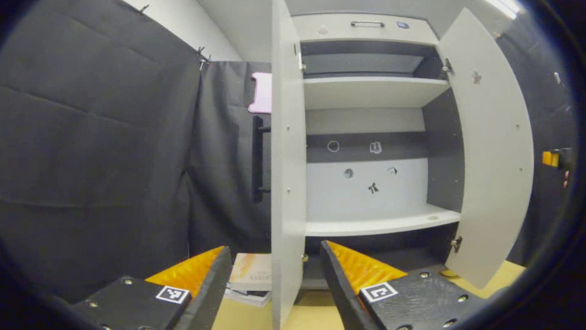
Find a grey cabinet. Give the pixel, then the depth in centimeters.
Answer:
(370,92), 57 cm
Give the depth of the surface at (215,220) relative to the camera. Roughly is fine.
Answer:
103 cm
